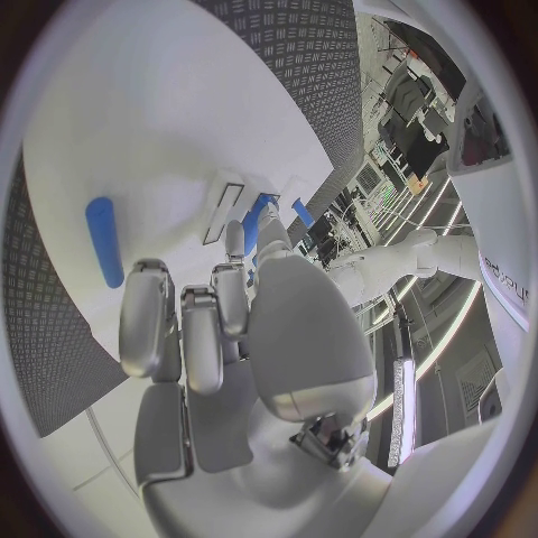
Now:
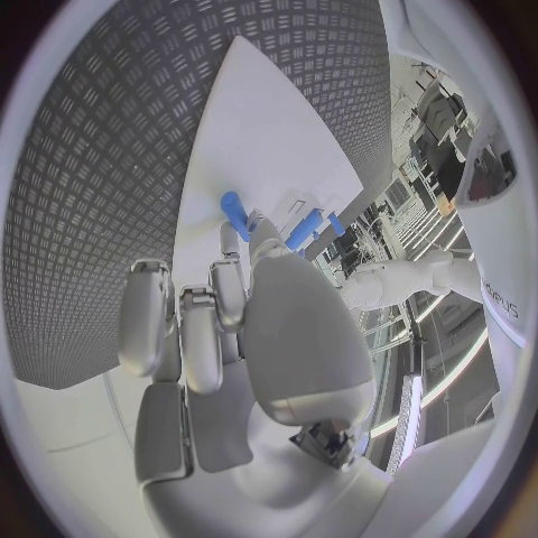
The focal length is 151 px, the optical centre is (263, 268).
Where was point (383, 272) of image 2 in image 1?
[364, 263]
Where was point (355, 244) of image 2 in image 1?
[330, 233]
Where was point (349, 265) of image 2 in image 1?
[326, 254]
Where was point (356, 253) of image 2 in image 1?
[332, 242]
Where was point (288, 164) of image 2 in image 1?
[205, 132]
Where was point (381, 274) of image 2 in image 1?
[361, 265]
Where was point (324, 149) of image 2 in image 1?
[267, 106]
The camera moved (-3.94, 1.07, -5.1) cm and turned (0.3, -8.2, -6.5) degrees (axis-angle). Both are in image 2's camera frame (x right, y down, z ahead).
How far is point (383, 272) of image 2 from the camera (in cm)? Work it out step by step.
Same point in image 1: (364, 263)
Lens distortion: too large to triangulate
Depth ≈ 33.4 cm
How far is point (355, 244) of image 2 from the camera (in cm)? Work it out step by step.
Same point in image 1: (330, 233)
Lens distortion: too large to triangulate
Depth ≈ 159.2 cm
